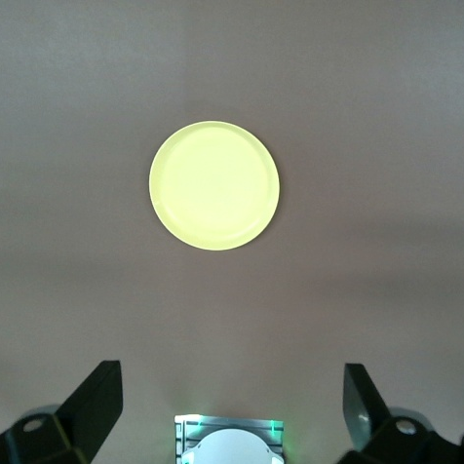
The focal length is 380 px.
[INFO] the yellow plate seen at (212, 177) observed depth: 54.7 cm
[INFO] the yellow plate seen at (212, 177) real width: 18.6 cm
